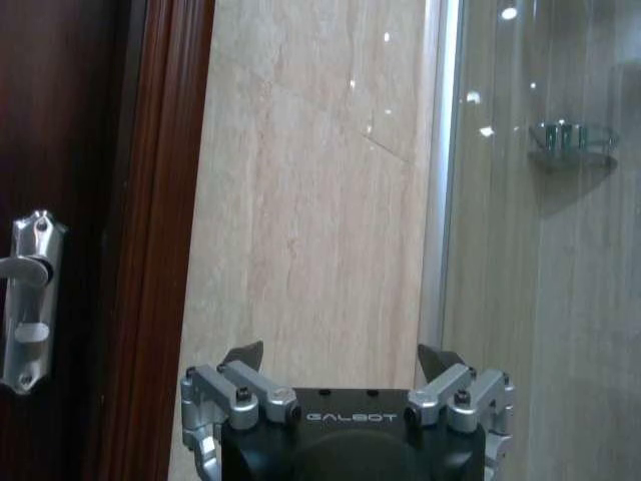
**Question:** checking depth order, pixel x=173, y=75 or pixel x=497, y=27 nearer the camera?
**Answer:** pixel x=173, y=75

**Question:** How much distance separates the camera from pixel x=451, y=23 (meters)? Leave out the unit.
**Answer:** 0.689

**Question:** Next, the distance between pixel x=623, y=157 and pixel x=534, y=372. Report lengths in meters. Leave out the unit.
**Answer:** 0.296

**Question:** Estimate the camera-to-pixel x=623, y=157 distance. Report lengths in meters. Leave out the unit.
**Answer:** 0.522

